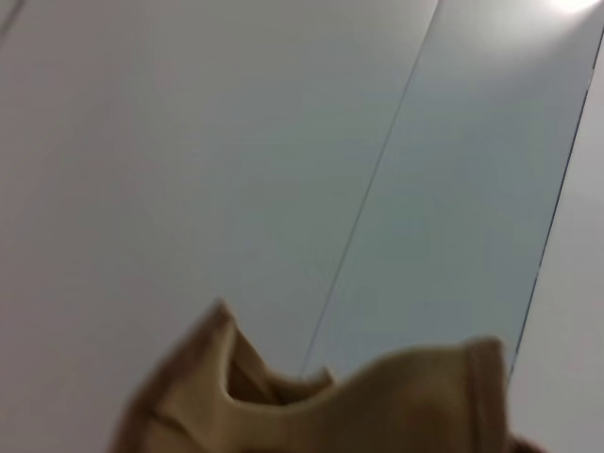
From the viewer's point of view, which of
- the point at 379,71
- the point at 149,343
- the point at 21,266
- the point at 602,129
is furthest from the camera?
the point at 602,129

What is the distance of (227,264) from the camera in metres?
0.540

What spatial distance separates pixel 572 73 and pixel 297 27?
2.102ft

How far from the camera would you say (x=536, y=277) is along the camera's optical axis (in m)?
0.952

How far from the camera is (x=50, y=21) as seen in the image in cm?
41.2

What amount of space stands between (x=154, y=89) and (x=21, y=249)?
0.535 ft

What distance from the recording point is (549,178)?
3.171 feet

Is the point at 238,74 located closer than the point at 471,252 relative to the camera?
Yes

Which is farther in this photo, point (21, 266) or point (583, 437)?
point (583, 437)

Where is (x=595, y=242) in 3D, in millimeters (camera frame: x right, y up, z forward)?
(474, -21, 917)

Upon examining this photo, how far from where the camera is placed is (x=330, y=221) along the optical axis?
0.633 meters

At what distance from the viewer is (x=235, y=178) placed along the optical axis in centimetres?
53.7

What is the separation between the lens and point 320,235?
2.045 feet

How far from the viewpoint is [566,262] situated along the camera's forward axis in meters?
0.922

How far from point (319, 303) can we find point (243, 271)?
115 millimetres

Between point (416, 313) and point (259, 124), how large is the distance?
34.3 centimetres

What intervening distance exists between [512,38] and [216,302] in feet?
2.051

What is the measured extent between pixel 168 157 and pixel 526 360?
2.204ft

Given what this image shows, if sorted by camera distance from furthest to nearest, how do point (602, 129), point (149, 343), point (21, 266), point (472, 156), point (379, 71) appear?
point (602, 129)
point (472, 156)
point (379, 71)
point (149, 343)
point (21, 266)

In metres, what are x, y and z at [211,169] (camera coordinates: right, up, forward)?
(-0.076, 0.054, 0.517)

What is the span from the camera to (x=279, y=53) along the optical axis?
562mm

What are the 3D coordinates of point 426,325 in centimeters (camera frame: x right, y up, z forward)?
(17.1, -12.7, 75.8)

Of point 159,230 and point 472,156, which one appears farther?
point 472,156
